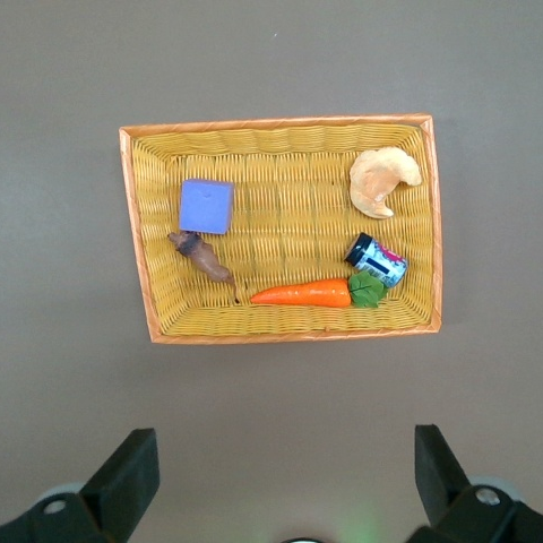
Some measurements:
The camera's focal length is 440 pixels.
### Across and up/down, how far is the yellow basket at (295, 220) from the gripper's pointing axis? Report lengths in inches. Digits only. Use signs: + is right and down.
-1, -3

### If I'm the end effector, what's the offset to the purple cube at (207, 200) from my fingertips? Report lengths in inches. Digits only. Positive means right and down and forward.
-5, -4, 16

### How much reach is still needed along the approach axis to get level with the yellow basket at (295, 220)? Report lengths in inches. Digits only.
17

